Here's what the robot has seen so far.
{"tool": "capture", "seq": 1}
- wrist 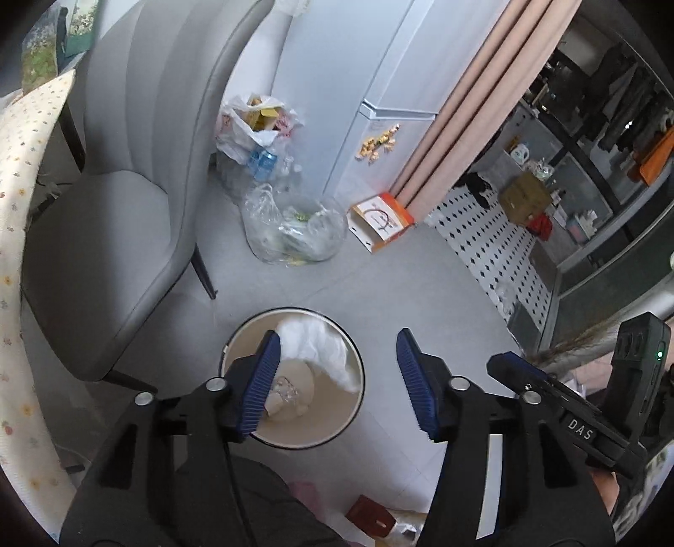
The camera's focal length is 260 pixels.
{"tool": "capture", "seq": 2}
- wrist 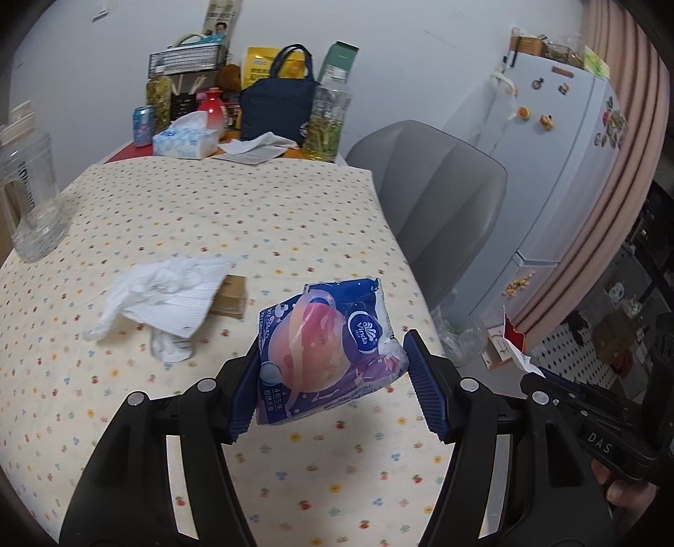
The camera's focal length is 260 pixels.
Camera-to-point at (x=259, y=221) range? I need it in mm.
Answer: Around 344 millimetres.
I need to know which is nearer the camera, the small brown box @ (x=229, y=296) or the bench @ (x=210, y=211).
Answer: The small brown box.
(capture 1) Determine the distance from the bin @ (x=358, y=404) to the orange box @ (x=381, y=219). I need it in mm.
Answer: Around 865 millimetres.
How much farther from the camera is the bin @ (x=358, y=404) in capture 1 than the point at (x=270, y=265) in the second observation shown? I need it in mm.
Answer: 101 millimetres.
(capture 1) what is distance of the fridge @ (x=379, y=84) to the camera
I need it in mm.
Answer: Around 581 millimetres.
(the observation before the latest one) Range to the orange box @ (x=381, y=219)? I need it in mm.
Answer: Around 1111 millimetres.
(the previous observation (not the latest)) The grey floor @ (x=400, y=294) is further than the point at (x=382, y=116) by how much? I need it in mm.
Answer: Around 386 millimetres.
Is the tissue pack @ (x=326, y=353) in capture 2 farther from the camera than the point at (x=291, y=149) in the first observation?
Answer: No.
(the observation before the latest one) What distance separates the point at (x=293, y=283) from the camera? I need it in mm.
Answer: Around 937 millimetres.
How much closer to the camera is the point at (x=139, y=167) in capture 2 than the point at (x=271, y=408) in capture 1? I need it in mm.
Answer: 117 millimetres.
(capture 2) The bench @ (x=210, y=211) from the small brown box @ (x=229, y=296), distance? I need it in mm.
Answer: Around 198 millimetres.
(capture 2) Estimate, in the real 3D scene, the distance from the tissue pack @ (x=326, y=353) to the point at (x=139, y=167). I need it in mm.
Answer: Around 575 millimetres.
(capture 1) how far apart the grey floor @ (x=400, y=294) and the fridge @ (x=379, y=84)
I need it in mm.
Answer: Around 810 millimetres.
